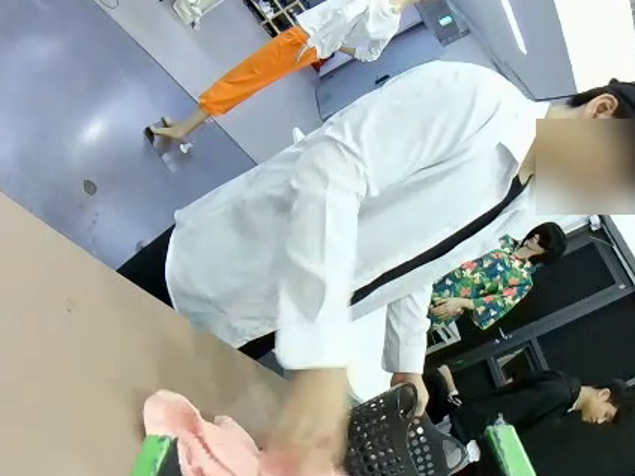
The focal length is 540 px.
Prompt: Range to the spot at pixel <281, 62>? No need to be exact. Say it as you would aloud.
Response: two hundred eighty-three centimetres

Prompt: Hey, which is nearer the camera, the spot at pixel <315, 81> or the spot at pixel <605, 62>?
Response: the spot at pixel <605, 62>

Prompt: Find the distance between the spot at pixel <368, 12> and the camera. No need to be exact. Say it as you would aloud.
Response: two hundred sixty-five centimetres

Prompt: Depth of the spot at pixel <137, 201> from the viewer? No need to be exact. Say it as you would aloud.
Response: two hundred fifty-one centimetres

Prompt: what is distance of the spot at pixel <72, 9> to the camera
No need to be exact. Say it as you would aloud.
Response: two hundred sixty-nine centimetres

